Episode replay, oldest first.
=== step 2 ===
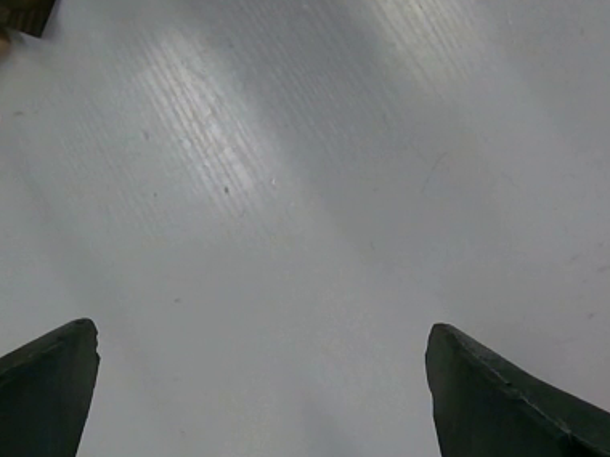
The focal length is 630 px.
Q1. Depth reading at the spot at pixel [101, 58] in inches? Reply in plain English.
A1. 13.8 inches or so.

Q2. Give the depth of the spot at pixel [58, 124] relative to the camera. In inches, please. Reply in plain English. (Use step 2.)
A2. It's roughly 14.2 inches from the lens.

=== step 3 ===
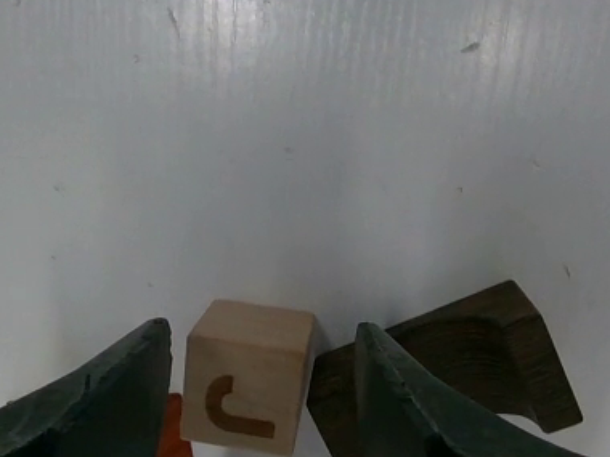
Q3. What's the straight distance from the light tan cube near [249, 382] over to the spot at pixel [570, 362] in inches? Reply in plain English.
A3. They're about 3.5 inches apart.

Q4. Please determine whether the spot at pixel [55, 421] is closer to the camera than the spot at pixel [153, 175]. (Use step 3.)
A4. yes

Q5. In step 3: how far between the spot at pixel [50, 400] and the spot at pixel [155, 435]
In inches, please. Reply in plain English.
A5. That's roughly 1.6 inches.

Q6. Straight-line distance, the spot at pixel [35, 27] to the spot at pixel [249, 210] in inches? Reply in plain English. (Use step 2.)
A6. Close to 6.2 inches.

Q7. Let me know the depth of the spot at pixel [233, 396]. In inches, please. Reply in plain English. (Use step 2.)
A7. About 13.6 inches.

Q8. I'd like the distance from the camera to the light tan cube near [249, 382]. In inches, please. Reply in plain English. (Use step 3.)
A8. I'd estimate 6.0 inches.

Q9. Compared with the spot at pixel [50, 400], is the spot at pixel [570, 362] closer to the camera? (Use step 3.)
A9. no

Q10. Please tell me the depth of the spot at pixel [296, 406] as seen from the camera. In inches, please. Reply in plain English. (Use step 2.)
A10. About 13.2 inches from the camera.

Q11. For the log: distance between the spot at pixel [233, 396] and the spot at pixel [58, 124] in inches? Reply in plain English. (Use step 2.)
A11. Just about 7.3 inches.

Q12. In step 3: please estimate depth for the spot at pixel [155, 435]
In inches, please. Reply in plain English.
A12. Depth: 5.1 inches.

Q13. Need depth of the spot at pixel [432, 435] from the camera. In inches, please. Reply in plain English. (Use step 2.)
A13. Roughly 12.6 inches from the viewpoint.

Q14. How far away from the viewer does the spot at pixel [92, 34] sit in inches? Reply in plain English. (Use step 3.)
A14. 6.7 inches from the camera.

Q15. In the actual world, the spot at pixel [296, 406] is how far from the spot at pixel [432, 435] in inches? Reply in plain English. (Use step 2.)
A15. I get 2.9 inches.

